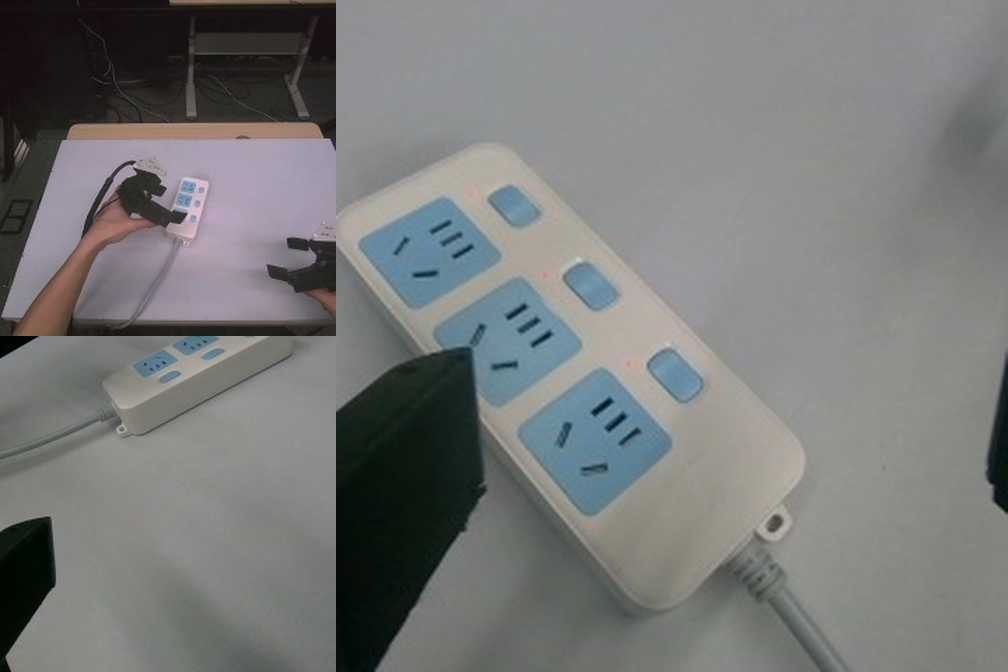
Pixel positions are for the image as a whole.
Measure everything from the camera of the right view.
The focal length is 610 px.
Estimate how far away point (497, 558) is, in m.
0.186
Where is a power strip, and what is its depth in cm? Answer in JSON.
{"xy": [704, 491], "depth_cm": 17.8}
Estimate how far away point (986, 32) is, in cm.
37.1
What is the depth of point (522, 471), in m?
0.173
